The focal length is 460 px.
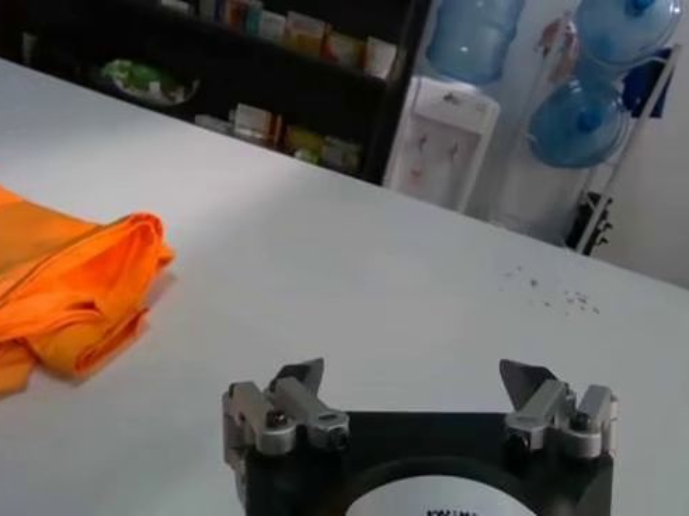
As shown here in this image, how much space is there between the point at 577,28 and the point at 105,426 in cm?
155.3

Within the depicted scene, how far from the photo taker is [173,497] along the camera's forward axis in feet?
0.689

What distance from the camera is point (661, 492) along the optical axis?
264 mm

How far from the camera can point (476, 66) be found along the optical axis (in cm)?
144.7

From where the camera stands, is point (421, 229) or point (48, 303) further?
point (421, 229)

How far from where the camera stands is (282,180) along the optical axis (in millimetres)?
585

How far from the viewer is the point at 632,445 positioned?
29.7 cm

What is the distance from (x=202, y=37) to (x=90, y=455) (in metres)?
2.021

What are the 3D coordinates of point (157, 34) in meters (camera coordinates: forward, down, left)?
(1.974, -0.922, 0.762)

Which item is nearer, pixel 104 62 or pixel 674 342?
pixel 674 342

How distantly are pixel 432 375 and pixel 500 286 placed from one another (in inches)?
7.23

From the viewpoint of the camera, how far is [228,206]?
0.483 metres

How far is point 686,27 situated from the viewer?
57.55 inches

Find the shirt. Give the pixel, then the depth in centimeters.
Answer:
(23,282), 25.8 centimeters

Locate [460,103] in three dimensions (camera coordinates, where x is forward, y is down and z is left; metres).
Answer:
(1.412, -0.486, -0.368)

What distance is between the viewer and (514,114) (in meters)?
1.730

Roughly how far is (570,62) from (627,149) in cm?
32.9

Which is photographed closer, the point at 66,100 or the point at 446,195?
the point at 66,100
